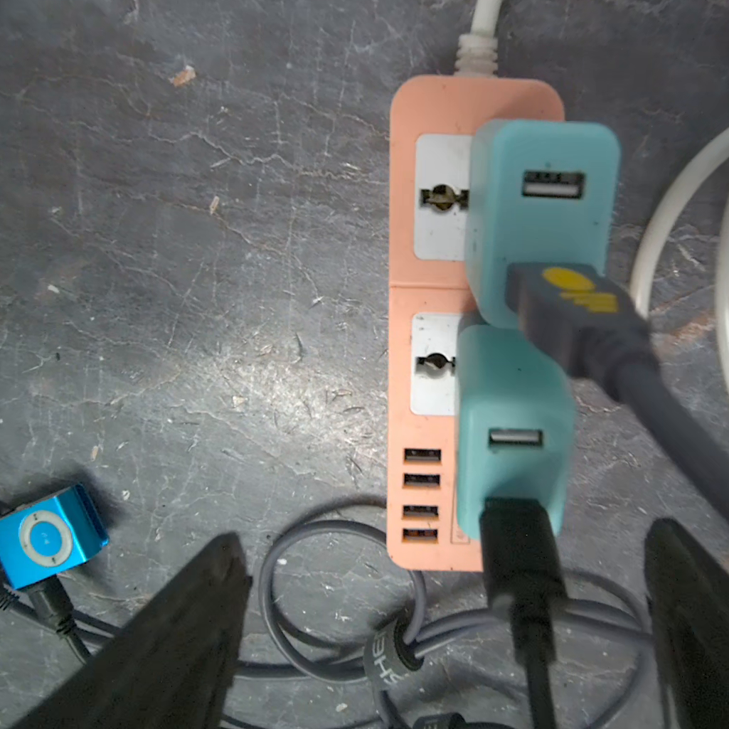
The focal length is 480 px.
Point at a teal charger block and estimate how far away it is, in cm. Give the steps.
Pixel: (515, 404)
Edges: (458, 431), (574, 430)
Size in the image = sqrt((574 - 458)**2 + (431 - 430)**2) = 116 px
Actual size ~ 2.6 cm
Depth = focal length * actual size / size in the image = 480 * 2.6 / 116 = 10.8 cm
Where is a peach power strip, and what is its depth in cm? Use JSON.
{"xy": [440, 107], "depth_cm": 13.2}
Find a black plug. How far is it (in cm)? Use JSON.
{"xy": [525, 587], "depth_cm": 9.4}
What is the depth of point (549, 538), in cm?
10.4
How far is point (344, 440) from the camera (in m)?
0.197
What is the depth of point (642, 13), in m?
0.152
